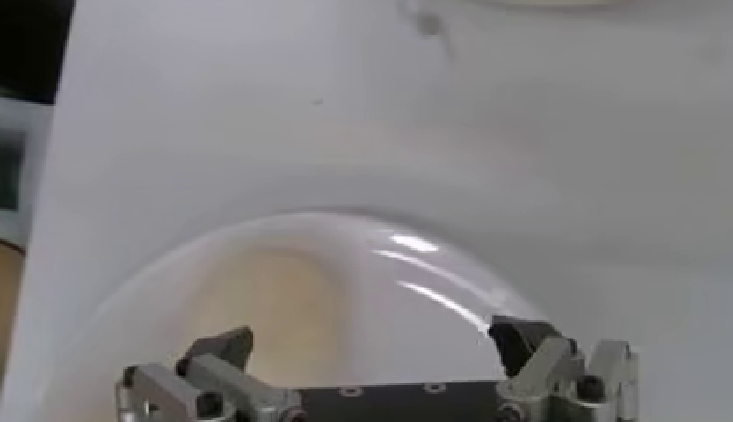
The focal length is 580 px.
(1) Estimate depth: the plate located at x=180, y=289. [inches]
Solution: It's 12.9in away.
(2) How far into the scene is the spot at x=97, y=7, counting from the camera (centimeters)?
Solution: Its depth is about 35.5cm.
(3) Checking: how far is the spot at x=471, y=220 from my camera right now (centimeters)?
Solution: Roughly 34.3cm.
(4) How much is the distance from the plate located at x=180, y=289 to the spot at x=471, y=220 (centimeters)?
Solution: Estimated: 17.2cm.
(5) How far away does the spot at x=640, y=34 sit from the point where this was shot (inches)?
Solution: Approximately 14.1in.
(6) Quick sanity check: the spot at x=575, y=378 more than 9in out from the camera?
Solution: no
